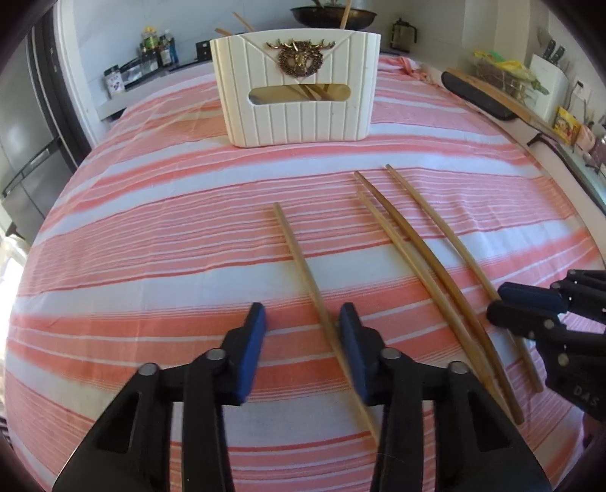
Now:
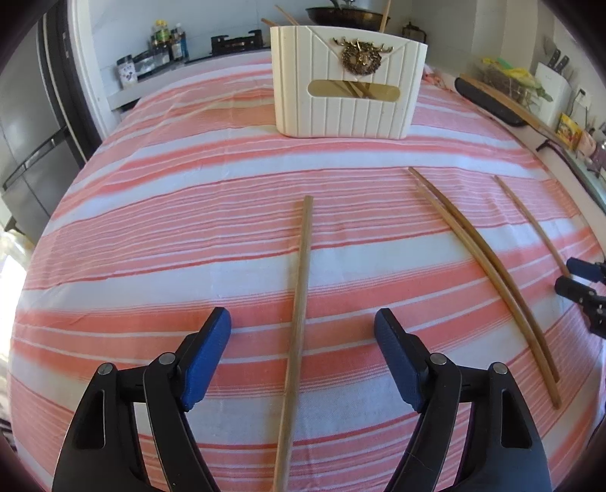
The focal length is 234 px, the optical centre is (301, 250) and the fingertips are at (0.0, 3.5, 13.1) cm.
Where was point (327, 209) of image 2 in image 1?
[253, 224]
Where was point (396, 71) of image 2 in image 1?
[342, 67]
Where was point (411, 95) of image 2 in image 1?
[364, 93]
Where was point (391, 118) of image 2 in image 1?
[344, 118]
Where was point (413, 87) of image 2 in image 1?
[364, 84]
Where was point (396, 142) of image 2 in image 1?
[351, 144]
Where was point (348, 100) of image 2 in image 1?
[292, 105]
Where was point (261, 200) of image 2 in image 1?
[194, 217]
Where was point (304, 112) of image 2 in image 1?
[248, 122]
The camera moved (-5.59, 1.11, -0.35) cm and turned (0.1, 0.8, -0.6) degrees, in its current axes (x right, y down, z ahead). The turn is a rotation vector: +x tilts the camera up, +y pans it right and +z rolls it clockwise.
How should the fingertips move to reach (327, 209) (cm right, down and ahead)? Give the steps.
Same point in image 1: (253, 224)
Lens distortion: small
Corrected for the turn = (253, 224) rotated by (-0.1, -0.8, 0.6) degrees = (250, 224)
Parallax in x = 250 - 327 = -77 px
Pixels from centre = 250 - 301 = -51 px
Depth = (focal length * move right - pixels from centre * move ahead) / parallax = (234 * (-5.59) - (-51) * (-0.35)) / (-77) = (-1308.06 - 17.85) / (-77) = -1325.91 / (-77) = 17.2 cm
Right of the camera = (x - centre x) * depth / focal length = (327 - 301) * 17.2 / 234 = 1.9 cm
Down from the camera = (y - centre y) * depth / focal length = (209 - 250) * 17.2 / 234 = -3.0 cm
From the fingertips = (right, down, depth) - fingertips = (1.9, -3.0, 17.2) - (0.0, 3.5, 13.1) = (1.9, -6.5, 4.1) cm
Between the fingers? no
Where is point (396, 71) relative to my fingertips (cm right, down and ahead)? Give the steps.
Same point in image 1: (342, 67)
Lens distortion: too large to triangulate
Depth by eye ≈ 16.4 cm
Right of the camera ≈ 9.3 cm
Down from the camera ≈ -17.5 cm
From the fingertips = (right, down, depth) - fingertips = (9.3, -17.5, 16.4) - (0.0, 3.5, 13.1) = (9.3, -21.0, 3.3) cm
Between the fingers? no
